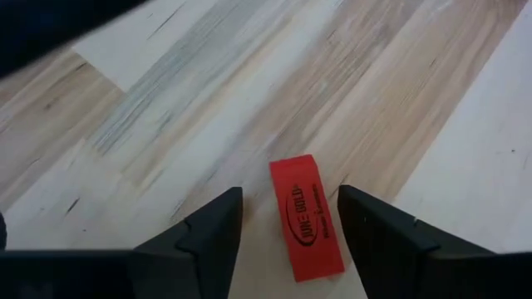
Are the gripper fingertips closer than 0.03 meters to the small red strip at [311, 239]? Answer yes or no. yes
